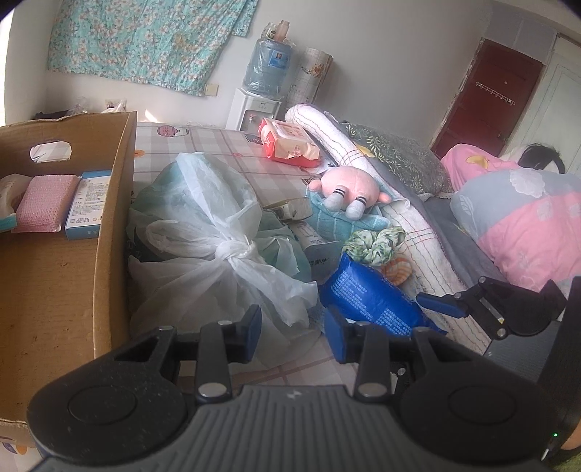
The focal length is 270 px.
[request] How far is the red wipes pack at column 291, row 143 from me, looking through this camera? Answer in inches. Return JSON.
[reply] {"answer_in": 21.6}
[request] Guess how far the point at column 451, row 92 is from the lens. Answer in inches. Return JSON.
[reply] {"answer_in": 85.6}
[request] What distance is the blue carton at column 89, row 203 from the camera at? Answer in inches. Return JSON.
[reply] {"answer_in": 10.6}
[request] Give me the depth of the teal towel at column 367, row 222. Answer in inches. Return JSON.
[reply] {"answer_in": 16.4}
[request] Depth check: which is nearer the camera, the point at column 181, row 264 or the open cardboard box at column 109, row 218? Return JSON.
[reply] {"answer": "open cardboard box at column 109, row 218"}
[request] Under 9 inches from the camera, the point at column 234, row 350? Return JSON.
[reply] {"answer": true}
